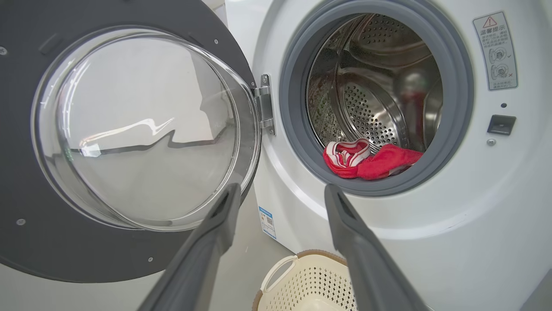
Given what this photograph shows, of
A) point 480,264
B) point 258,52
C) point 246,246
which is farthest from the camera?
point 246,246

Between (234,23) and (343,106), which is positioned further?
(343,106)

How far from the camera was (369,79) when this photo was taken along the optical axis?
0.677m

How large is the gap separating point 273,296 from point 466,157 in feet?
1.452

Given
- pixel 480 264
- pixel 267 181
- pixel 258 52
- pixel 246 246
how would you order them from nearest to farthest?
pixel 480 264 → pixel 258 52 → pixel 267 181 → pixel 246 246

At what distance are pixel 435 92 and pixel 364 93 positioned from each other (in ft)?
0.692

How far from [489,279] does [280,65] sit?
51.0 centimetres

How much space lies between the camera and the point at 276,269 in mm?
465

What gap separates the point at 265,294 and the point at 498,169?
1.460 ft

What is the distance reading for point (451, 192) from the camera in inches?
11.90

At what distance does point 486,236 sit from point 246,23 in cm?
56.1

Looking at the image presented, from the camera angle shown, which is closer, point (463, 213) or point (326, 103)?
point (463, 213)

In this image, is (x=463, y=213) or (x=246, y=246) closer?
(x=463, y=213)

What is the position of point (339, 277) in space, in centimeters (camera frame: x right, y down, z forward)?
(15.6, 25.7, 50.4)

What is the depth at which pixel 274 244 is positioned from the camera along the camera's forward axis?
75.7 cm

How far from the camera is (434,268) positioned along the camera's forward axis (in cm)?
34.6

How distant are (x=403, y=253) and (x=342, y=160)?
0.735 feet

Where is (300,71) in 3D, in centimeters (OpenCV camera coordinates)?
(5.6, -21.3, 45.4)

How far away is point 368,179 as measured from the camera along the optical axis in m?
0.430

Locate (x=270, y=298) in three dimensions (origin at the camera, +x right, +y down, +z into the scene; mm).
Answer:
(-10, 280, 460)

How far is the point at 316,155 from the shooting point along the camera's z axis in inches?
20.20

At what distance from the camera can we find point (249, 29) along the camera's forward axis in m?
0.444

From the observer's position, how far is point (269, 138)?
0.561 metres
